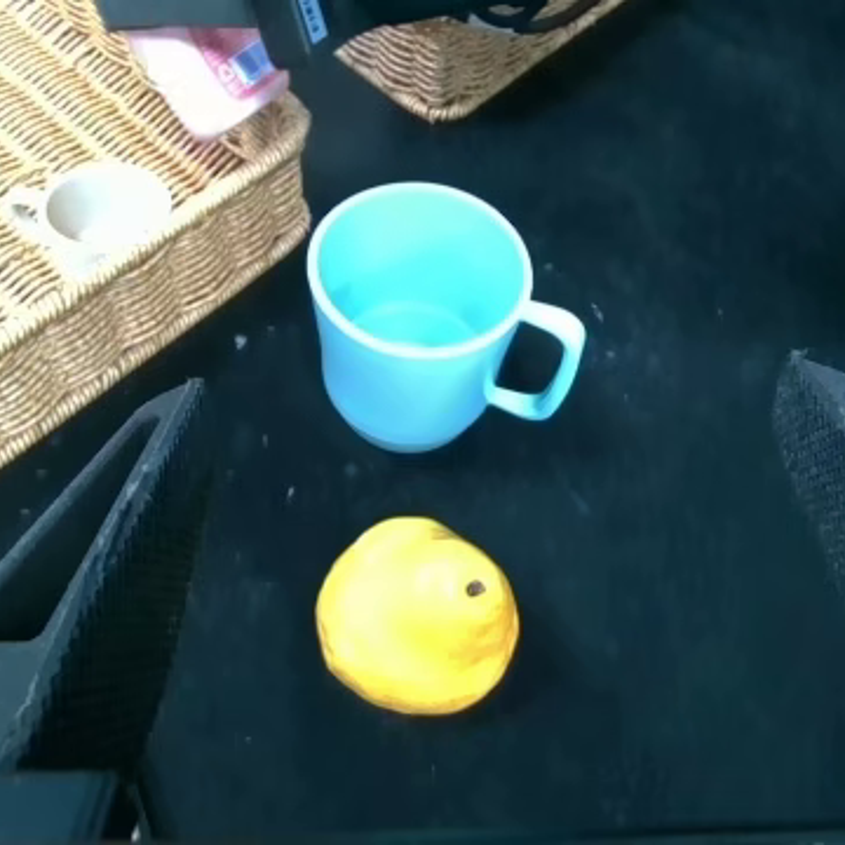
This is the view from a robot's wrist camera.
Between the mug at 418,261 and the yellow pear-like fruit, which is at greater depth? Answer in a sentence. That would be the mug.
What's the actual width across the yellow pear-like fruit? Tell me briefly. 68 mm wide.
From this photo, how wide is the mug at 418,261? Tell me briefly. The mug at 418,261: about 79 mm.
